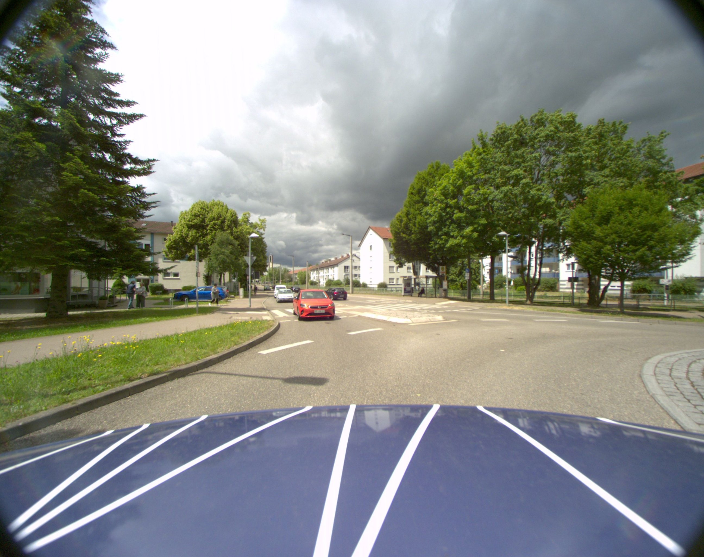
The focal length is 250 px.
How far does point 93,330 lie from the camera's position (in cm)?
833

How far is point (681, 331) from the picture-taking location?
10.0 m

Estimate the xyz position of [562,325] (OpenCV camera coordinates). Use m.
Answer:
(9.46, 1.98, 11.19)

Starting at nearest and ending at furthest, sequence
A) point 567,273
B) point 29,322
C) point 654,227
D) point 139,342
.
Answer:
1. point 139,342
2. point 29,322
3. point 654,227
4. point 567,273

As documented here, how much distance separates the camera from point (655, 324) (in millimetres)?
11428

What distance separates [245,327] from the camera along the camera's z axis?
353 inches

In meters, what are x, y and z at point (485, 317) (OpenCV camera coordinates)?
(7.08, 1.94, 13.25)

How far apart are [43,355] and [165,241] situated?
41994mm

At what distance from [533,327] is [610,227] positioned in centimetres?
733

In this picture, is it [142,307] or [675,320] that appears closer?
[675,320]

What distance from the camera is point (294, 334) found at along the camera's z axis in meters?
8.56

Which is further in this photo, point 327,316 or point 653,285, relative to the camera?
point 653,285

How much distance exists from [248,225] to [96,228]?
44401 millimetres

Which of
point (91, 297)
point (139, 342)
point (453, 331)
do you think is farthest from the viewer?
point (91, 297)

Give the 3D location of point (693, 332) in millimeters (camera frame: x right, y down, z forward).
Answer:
(13404, 2026, 9733)

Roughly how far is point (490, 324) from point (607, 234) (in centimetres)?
819

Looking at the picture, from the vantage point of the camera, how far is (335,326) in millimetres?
10421

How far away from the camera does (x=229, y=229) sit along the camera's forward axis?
34401mm

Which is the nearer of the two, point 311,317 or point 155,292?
point 311,317

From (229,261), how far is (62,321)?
66.3ft

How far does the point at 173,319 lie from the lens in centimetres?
1082

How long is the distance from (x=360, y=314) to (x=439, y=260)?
16047mm

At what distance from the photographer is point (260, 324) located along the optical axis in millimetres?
9785
